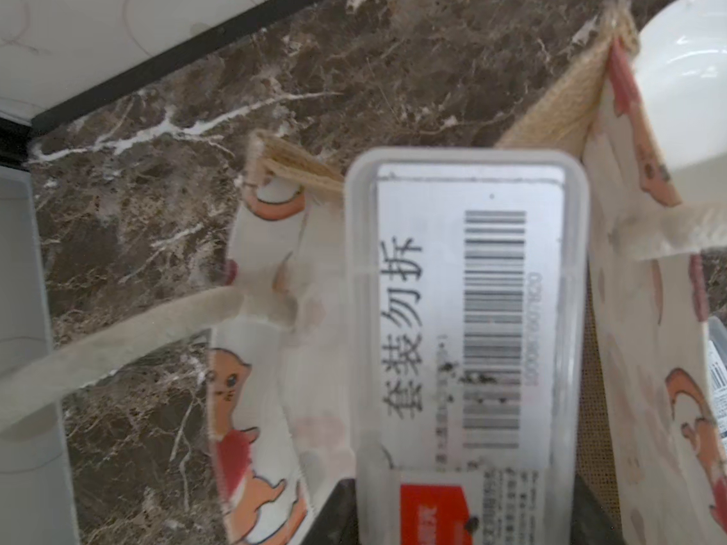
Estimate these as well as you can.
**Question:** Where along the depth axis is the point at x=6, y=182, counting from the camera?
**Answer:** roughly 47.3 cm

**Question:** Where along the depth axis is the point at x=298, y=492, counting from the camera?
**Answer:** roughly 15.9 cm

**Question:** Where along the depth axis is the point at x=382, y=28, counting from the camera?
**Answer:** roughly 29.2 cm

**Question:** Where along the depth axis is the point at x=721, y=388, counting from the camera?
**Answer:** roughly 18.2 cm

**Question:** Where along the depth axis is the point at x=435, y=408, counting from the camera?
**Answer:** roughly 7.4 cm

